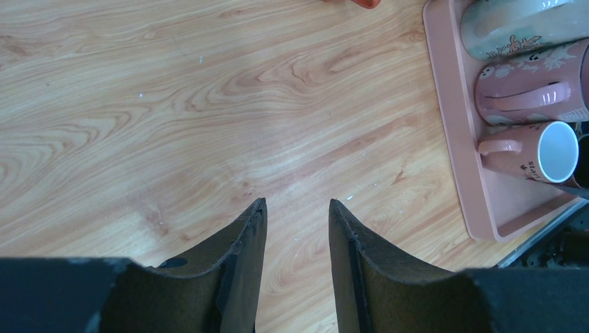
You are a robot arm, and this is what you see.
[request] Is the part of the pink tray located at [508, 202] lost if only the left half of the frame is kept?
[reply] Yes
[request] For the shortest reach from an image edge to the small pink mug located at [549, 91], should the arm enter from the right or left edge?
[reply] Right
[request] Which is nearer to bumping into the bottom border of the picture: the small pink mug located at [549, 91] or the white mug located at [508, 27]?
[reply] The small pink mug
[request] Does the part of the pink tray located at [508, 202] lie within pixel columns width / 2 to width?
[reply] Yes
